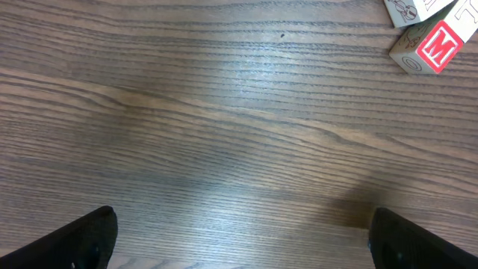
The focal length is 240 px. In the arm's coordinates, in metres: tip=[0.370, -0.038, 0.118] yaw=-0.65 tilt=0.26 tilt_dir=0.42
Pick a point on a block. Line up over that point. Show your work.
Block: at (408, 11)
Spot straight below the gripper: (220, 141)
Gap right in the picture: about 0.146 m
Gap up in the picture: about 0.107 m
Picture right, in the arm's axes = (cos(yaw), sin(yaw)) = (cos(-0.65), sin(-0.65)) = (0.796, -0.605)
Picture up, in the arm's axes = (-sin(yaw), cos(yaw)) = (0.605, 0.796)
Move = gap right * picture right + gap up * picture up = 0.146 * (0.796, -0.605) + 0.107 * (0.605, 0.796) = (0.181, -0.003) m
Goal = tip + move = (0.370, -0.038) + (0.181, -0.003) = (0.551, -0.041) m
Distance to move = sqrt(0.181^2 + (-0.003)^2) = 0.181 m
Lined up before the move (within 0.02 m)? 0.181 >= 0.02, so no
